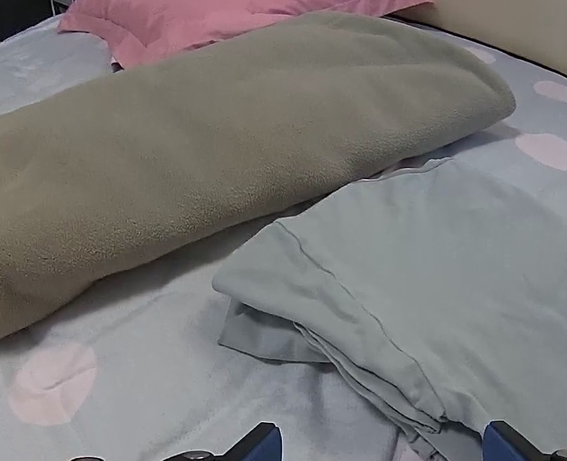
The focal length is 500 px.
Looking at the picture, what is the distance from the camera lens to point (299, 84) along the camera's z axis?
0.450 meters

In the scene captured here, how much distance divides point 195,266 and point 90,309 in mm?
89

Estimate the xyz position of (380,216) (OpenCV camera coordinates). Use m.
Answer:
(0.075, -0.011, 0.386)

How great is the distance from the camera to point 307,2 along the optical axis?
0.704 m

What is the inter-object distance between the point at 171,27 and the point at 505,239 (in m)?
0.633

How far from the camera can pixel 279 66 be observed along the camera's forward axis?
0.479 meters

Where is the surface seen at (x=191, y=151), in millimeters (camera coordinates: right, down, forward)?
(-74, -63, 391)

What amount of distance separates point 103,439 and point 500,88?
1.557 feet

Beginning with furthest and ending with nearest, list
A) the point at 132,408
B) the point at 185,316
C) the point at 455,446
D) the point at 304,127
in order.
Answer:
1. the point at 304,127
2. the point at 185,316
3. the point at 132,408
4. the point at 455,446

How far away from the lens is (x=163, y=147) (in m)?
0.391

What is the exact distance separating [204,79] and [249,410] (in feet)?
1.024

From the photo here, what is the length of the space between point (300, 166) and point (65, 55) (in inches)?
28.77

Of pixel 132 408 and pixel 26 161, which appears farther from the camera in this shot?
pixel 26 161

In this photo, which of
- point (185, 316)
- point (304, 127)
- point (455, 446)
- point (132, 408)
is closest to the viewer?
point (455, 446)

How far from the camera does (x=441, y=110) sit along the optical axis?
0.452 metres

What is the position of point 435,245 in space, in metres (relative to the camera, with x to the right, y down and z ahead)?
(0.111, 0.010, 0.356)

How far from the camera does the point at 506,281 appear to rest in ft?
1.066

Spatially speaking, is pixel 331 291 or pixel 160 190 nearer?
pixel 331 291

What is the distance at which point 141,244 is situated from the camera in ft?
1.187

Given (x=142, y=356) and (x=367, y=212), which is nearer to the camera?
(x=142, y=356)

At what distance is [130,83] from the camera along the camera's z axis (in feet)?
1.531

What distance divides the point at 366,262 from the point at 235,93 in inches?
8.04

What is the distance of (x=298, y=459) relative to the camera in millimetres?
247
